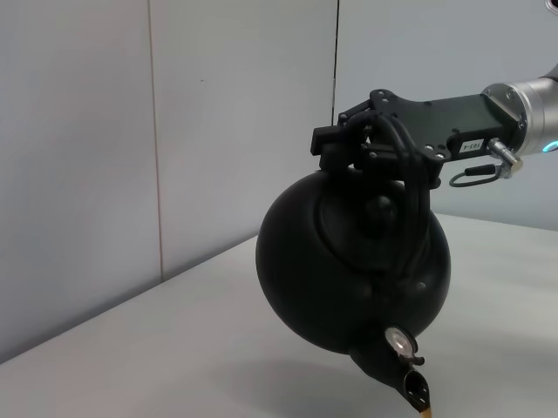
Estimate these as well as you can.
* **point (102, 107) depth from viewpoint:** 493 mm
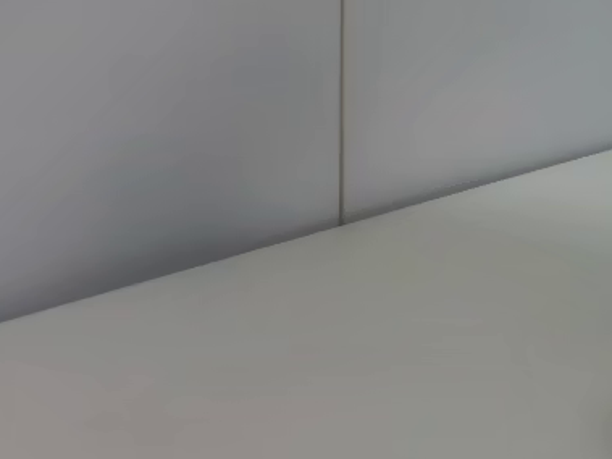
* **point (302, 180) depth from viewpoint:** 566 mm
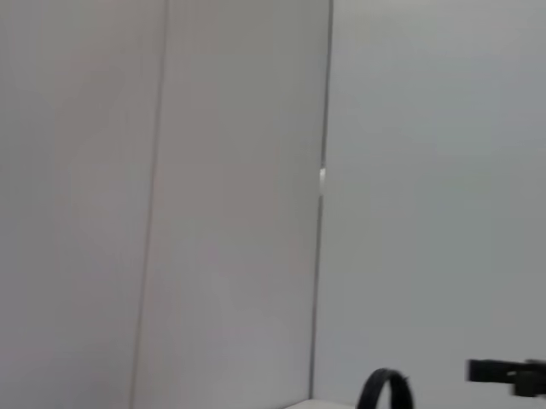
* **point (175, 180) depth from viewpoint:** 659 mm
